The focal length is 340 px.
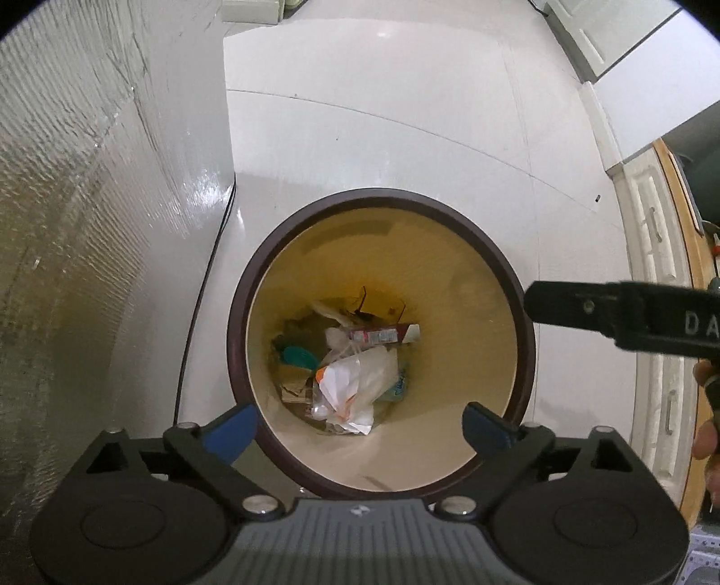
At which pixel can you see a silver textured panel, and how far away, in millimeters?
(90, 179), 114 millimeters

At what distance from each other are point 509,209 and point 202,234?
578mm

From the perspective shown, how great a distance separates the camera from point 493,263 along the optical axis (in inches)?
10.85

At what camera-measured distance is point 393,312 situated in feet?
1.380

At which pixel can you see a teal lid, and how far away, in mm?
(300, 357), 410 mm

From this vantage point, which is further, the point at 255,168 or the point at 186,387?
the point at 255,168

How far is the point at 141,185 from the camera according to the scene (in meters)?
0.172

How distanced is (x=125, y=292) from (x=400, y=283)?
0.943ft

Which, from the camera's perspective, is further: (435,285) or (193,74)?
(435,285)

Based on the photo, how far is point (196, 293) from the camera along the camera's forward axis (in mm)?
421

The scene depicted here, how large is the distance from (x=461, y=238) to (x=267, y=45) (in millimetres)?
708

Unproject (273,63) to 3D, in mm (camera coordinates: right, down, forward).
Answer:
(-187, -578, 547)

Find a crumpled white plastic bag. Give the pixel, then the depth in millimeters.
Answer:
[355,382], 379 millimeters

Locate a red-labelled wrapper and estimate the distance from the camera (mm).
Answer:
(382, 334), 414 mm

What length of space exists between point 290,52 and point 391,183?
428 mm

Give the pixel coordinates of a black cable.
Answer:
(206, 280)

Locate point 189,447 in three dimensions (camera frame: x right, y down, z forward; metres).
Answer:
(-0.047, 0.033, 0.082)

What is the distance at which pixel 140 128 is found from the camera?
14.3 cm

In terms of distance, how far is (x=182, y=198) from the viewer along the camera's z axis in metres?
0.261

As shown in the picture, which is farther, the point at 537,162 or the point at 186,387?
the point at 537,162

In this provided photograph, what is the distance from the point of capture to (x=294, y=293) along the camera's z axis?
36.0 centimetres

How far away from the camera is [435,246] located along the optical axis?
0.305 meters
